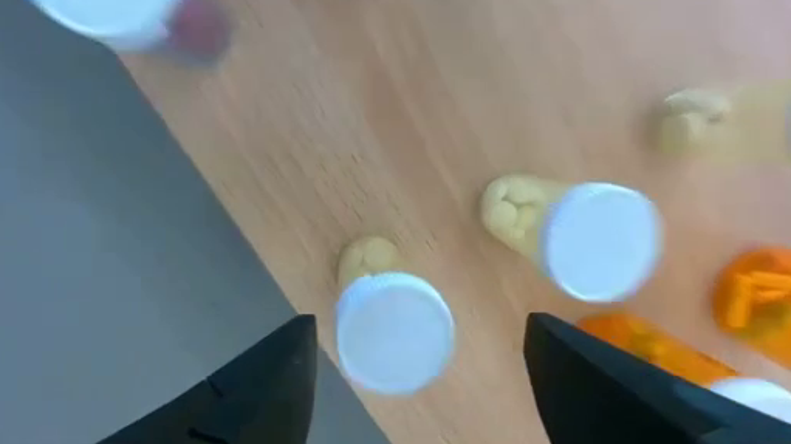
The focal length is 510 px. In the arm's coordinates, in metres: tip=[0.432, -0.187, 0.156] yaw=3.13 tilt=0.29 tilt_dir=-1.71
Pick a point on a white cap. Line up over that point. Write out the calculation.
White cap: pixel (393, 311)
Spot straight below the gripper: (433, 342)
Gap right in the image ≈ -0.009 m
Gap up in the image ≈ 0.007 m
Image right, in the arm's axes = (cos(yaw), sin(yaw)) = (cos(3.13), sin(3.13)) = (-1.000, 0.012)
Image up, in the arm's axes = (-sin(yaw), cos(yaw)) = (-0.012, -1.000)
Move = gap right × image right + gap up × image up = -0.009 × (-1.000, 0.012) + 0.007 × (-0.012, -1.000) = (0.009, -0.007) m
Target = tip + move = (0.432, -0.187) + (0.009, -0.007) = (0.441, -0.194) m
Length of the move = √(0.009² + (-0.007)²) = 0.011 m
Lined up already (within 0.02 m)? 0.011 < 0.02, so yes
